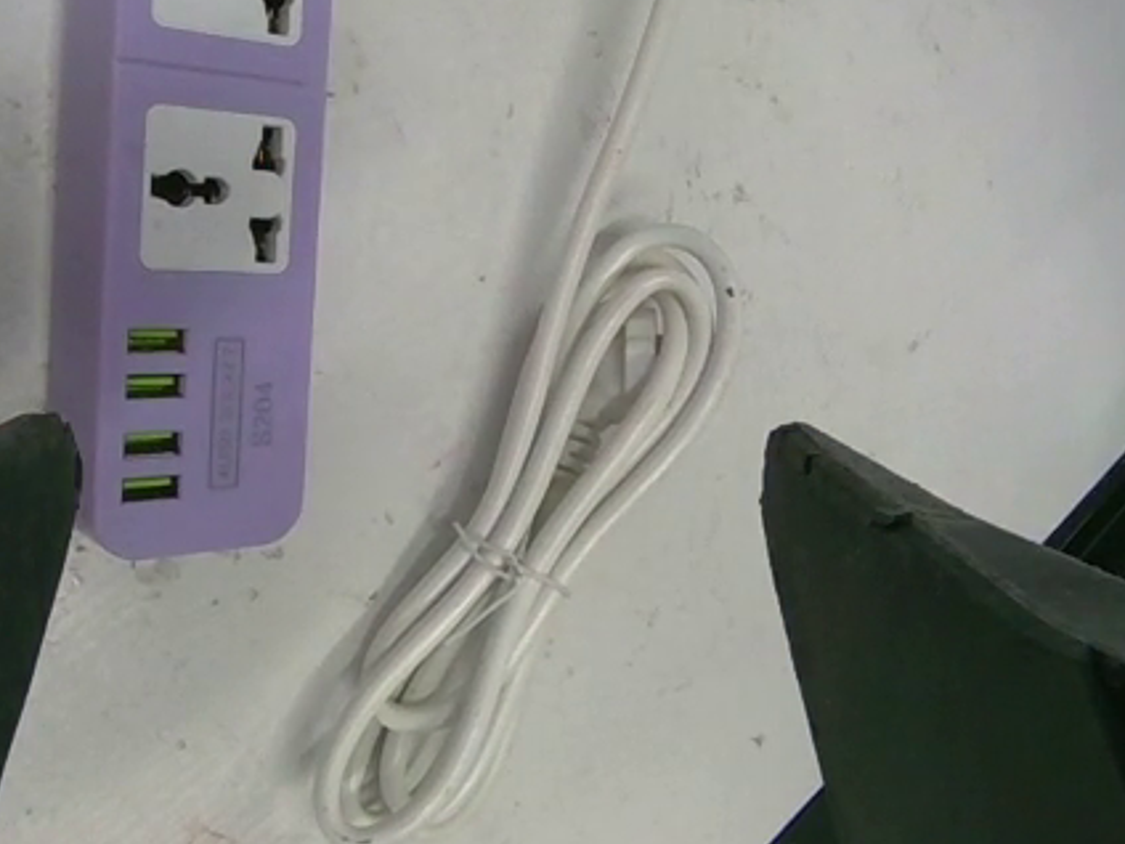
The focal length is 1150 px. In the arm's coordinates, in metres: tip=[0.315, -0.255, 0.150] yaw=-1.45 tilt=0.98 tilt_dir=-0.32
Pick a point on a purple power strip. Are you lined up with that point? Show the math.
Purple power strip: at (200, 165)
Where the gripper would land if lowered vertically: (160, 377)
Gap right in the image: about 0.008 m
Gap up in the image: about 0.043 m
Image right, in the arm's axes = (cos(yaw), sin(yaw)) = (cos(-1.45), sin(-1.45)) = (0.121, -0.993)
Image up, in the arm's axes = (-sin(yaw), cos(yaw)) = (0.993, 0.121)
Move = gap right * image right + gap up * image up = 0.008 * (0.121, -0.993) + 0.043 * (0.993, 0.121) = (0.044, -0.003) m
Goal = tip + move = (0.315, -0.255) + (0.044, -0.003) = (0.359, -0.258) m
Length of the move = sqrt(0.044^2 + (-0.003)^2) = 0.044 m
Lined up (within 0.02 m)? 0.044 >= 0.02, so no
